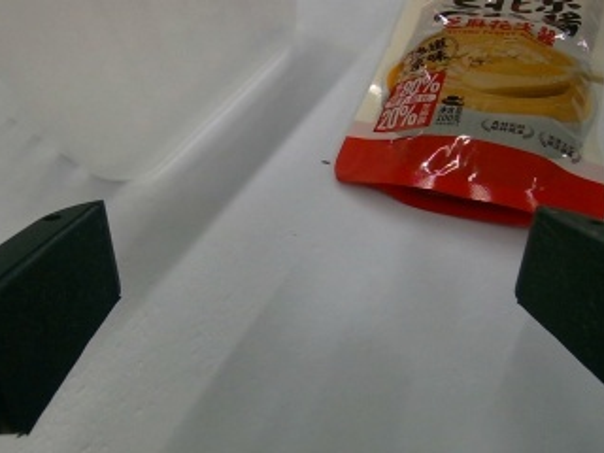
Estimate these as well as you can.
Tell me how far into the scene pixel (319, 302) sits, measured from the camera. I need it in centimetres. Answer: about 14.1 centimetres
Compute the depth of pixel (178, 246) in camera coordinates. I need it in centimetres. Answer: about 16.0 centimetres
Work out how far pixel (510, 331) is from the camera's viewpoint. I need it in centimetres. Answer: about 12.9 centimetres
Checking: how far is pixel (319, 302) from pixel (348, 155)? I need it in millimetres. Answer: about 61 millimetres
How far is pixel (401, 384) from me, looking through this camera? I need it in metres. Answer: about 0.125 metres
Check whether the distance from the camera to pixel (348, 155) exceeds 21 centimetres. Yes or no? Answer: no
